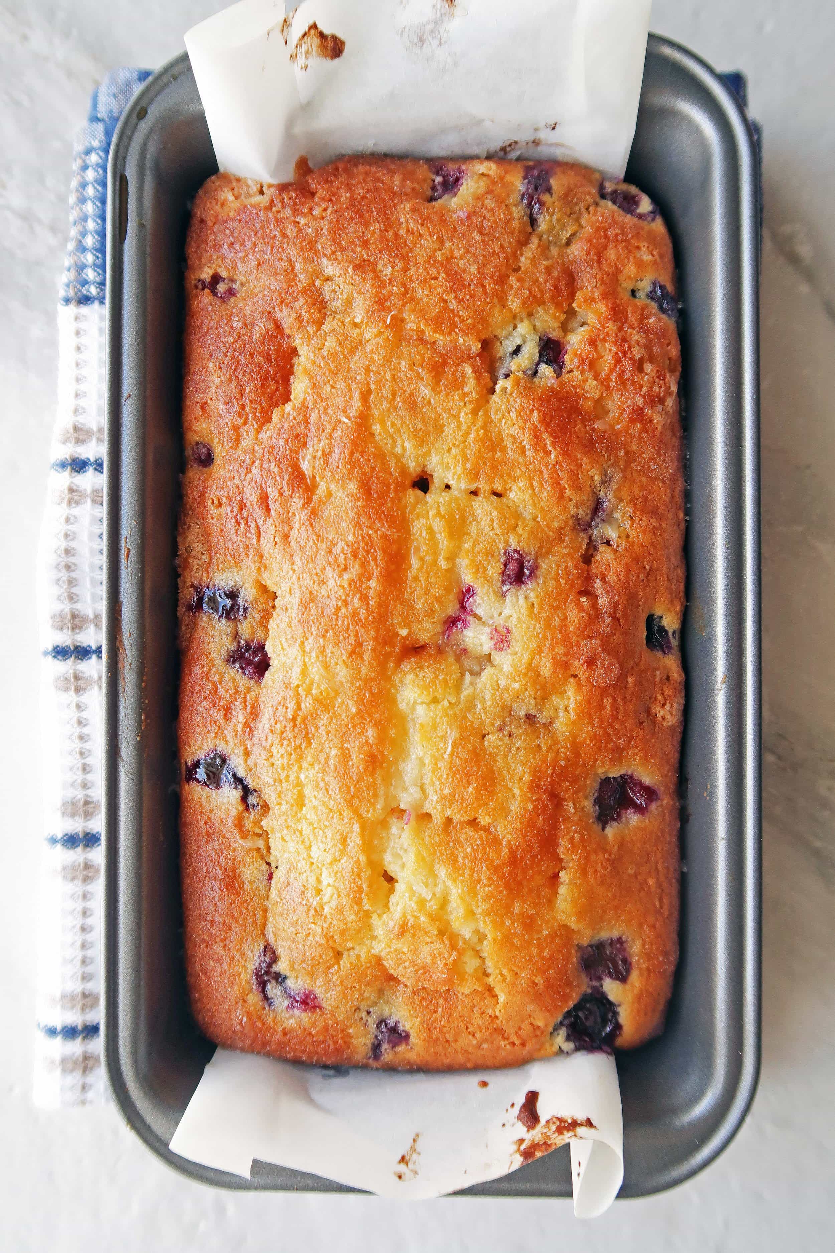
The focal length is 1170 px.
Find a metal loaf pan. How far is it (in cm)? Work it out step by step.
Location: (717, 642)
Opposite edges: (481, 1186), (647, 54)
Span in pixels = sqrt((647 - 481)^2 + (1186 - 54)^2) = 1144 px
Physical span ≈ 24.2 cm
Depth = focal length * physical span / span in pixels = 1170 * 24.2 / 1144 = 24.8 cm
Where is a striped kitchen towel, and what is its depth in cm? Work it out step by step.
Location: (71, 633)
Opposite edges: (64, 1099), (109, 77)
Span in pixels = sqrt((109 - 64)^2 + (1099 - 77)^2) = 1023 px
Physical span ≈ 24.6 cm
Depth = focal length * physical span / span in pixels = 1170 * 24.6 / 1023 = 28.1 cm
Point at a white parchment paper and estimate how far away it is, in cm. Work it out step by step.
Location: (407, 1124)
Opposite edges: (182, 1120), (621, 1128)
Span in pixels = sqrt((621 - 182)^2 + (1128 - 1120)^2) = 439 px
Physical span ≈ 9.3 cm
Depth = focal length * physical span / span in pixels = 1170 * 9.3 / 439 = 24.8 cm
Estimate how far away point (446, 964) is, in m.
0.246
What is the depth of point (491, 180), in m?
0.258
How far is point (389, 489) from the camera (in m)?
0.246
